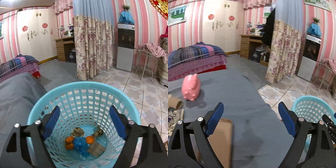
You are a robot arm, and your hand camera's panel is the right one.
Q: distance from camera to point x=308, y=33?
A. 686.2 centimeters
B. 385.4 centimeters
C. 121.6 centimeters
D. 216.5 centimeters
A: C
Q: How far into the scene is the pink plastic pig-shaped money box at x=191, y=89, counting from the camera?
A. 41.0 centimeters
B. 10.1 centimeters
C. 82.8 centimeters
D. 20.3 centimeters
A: D
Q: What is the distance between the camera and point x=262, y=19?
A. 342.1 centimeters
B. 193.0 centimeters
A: B
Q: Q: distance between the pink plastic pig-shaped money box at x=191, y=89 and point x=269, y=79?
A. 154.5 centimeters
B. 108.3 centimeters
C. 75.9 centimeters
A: B
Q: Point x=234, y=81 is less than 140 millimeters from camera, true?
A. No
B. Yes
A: A
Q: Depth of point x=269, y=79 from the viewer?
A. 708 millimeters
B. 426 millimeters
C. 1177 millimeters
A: C
